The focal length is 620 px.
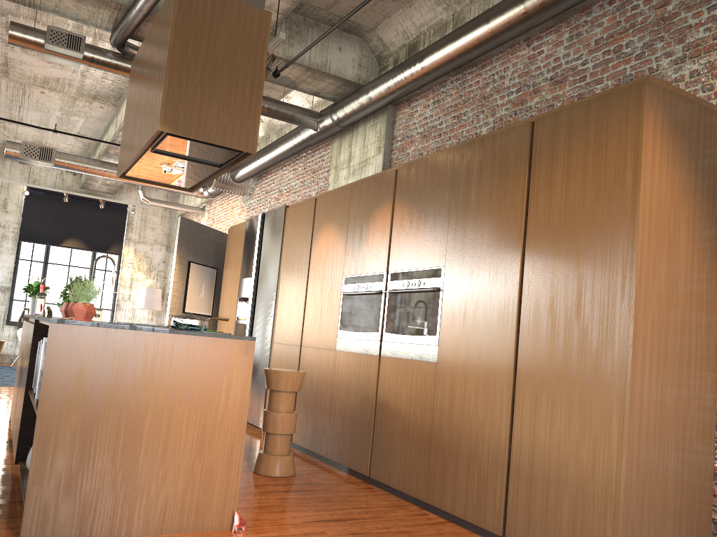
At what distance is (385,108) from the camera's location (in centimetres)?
795

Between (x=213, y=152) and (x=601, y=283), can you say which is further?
(x=213, y=152)

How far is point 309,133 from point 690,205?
6083mm

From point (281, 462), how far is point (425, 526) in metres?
1.69

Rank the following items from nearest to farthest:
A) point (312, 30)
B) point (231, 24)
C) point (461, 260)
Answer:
point (231, 24), point (461, 260), point (312, 30)

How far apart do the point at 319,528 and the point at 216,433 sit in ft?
3.27

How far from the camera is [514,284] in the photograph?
14.5 feet

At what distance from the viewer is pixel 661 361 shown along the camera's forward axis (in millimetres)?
3663

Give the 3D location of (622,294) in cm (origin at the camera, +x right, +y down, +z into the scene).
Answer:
(154, 4, 363)

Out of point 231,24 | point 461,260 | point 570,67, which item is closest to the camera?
point 231,24

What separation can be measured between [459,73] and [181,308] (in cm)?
615

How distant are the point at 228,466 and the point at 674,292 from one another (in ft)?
9.81

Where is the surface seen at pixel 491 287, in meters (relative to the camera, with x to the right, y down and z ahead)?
(0.99, -0.01, 4.61)

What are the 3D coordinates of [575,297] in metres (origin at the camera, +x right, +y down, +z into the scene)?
(1.37, 0.06, 3.92)

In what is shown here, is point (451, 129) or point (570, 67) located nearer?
point (570, 67)

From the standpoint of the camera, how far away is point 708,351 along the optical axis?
3.90 m

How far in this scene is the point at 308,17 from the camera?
7747 millimetres

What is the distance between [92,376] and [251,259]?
561 cm

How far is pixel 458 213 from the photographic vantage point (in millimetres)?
5067

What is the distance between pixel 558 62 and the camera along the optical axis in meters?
5.57

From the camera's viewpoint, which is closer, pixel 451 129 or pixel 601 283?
pixel 601 283

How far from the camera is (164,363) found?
152 inches

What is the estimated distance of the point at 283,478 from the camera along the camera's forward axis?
564cm
